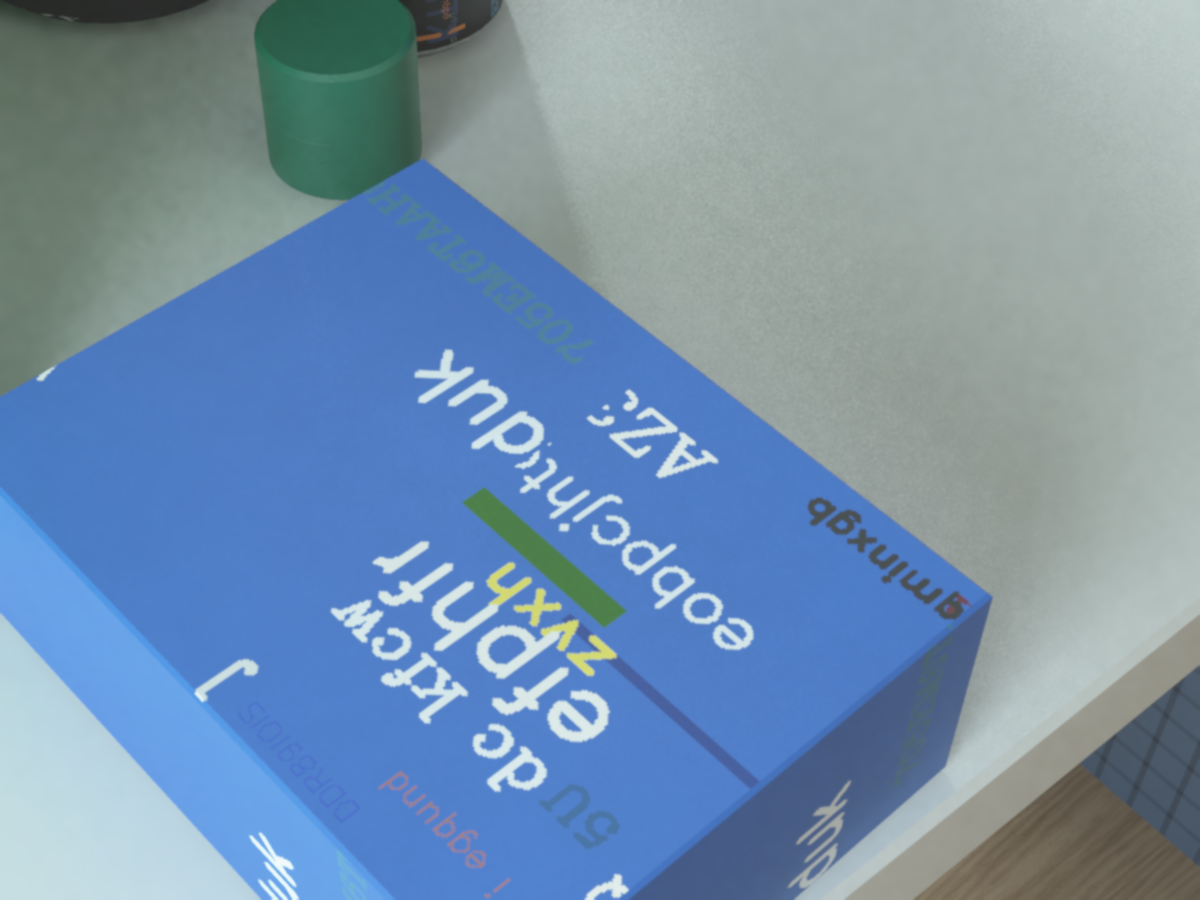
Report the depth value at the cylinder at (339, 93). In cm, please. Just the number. 44.7
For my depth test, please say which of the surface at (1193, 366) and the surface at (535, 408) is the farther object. surface at (1193, 366)
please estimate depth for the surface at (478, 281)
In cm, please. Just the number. 38.0
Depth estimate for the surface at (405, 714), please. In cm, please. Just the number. 31.6
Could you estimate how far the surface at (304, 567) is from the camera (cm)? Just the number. 33.5
